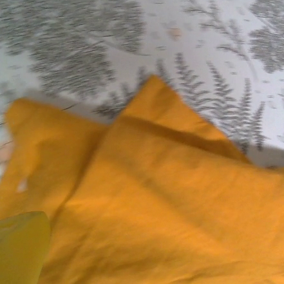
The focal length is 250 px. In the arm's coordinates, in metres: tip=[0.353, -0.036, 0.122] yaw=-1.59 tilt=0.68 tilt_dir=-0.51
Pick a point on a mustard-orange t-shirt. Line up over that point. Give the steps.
Mustard-orange t-shirt: pixel (173, 188)
Where the gripper would land: (133, 197)
Error right in the picture ≈ 0.030 m
Error up in the picture ≈ 0.005 m
Picture right, in the arm's axes = (cos(yaw), sin(yaw)) = (cos(-1.59), sin(-1.59)) = (-0.019, -1.000)
Picture up, in the arm's axes = (-sin(yaw), cos(yaw)) = (1.000, -0.019)
Move = error right · picture right + error up · picture up = 0.030 · (-0.019, -1.000) + 0.005 · (1.000, -0.019) = (0.004, -0.030) m
Goal = tip + move = (0.353, -0.036) + (0.004, -0.030) = (0.357, -0.066) m
Length of the move = √(0.004² + (-0.030)²) = 0.030 m
Lined up before moving (within 0.02 m)? 0.030 ≥ 0.02, so no
